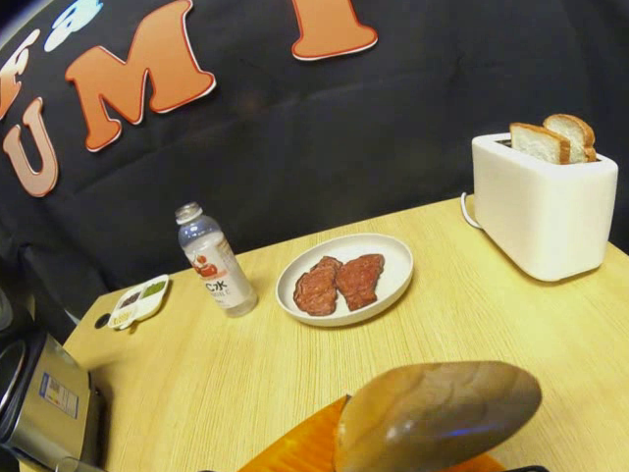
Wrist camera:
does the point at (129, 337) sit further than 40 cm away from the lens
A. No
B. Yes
B. Yes
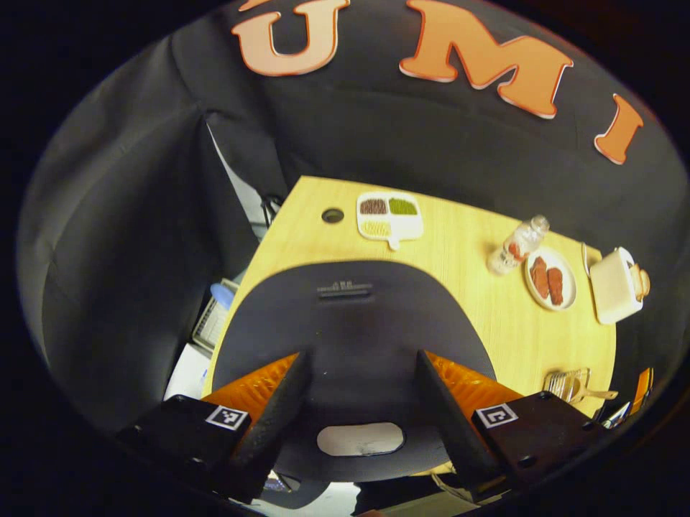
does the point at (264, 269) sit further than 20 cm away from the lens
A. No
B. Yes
B. Yes
